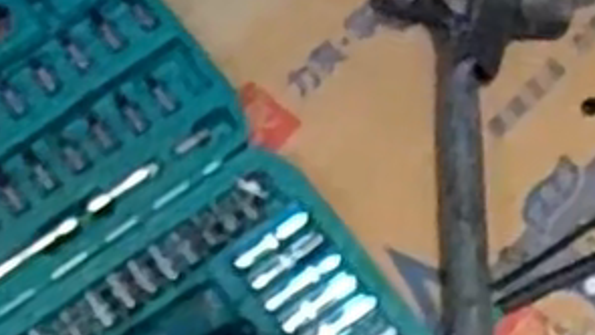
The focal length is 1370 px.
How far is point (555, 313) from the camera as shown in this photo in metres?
0.821

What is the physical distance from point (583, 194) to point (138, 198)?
0.279 meters

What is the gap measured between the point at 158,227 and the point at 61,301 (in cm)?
7.3

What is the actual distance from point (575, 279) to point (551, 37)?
0.536ft

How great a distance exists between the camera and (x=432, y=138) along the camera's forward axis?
0.894 m

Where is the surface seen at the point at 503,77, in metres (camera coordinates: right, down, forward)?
(0.135, -0.059, 0.899)

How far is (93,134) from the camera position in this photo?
34.48 inches

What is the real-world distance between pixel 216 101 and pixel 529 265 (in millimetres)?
222

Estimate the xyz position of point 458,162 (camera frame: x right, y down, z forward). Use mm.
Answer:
(98, -3, 835)

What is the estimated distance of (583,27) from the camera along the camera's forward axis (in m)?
0.919

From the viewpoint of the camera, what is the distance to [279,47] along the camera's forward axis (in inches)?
35.41

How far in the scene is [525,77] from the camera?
0.899 m

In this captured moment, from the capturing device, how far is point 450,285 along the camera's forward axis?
81.6cm

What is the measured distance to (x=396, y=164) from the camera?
0.888 metres

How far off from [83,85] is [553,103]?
30.5 cm

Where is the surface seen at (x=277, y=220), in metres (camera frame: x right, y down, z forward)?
(-0.012, 0.032, 0.828)

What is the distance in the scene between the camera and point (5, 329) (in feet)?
2.688

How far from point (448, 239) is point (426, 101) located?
11.1 centimetres
